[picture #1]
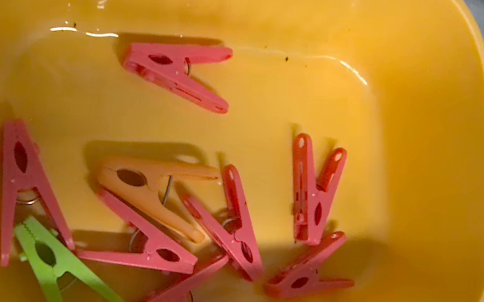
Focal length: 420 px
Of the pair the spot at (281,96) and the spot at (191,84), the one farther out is the spot at (281,96).
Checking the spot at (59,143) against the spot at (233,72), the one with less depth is the spot at (59,143).
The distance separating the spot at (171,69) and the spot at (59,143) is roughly 0.062 metres.
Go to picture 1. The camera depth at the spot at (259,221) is 0.228 metres.
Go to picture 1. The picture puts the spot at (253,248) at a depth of 0.211 metres.
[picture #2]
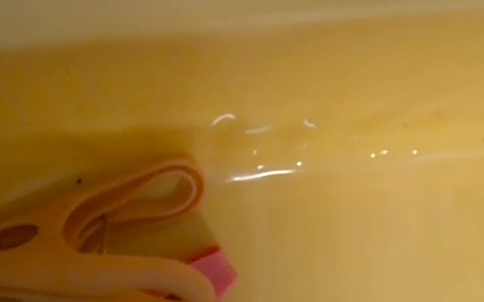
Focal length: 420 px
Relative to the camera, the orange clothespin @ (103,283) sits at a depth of 0.078 metres.
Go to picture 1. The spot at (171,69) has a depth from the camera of 0.202 metres.
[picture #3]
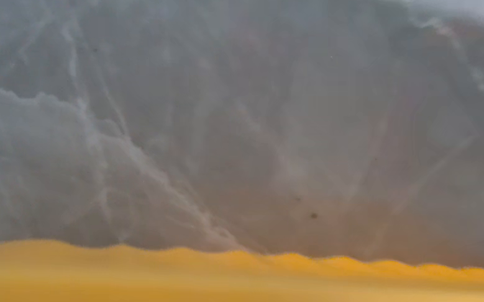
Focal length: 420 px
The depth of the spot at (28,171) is 0.102 metres.
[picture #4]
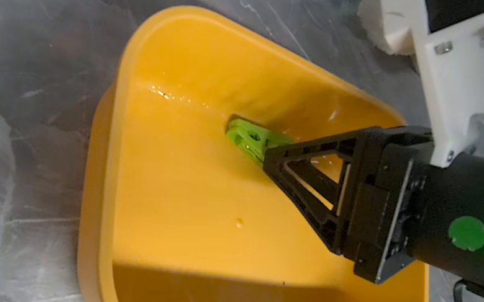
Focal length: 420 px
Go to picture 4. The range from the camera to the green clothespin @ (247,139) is 0.276 metres.
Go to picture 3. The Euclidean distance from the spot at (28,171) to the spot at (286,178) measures 0.071 metres.
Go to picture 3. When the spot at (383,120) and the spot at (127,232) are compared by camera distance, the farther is the spot at (383,120).
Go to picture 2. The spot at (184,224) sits 0.101 metres from the camera.
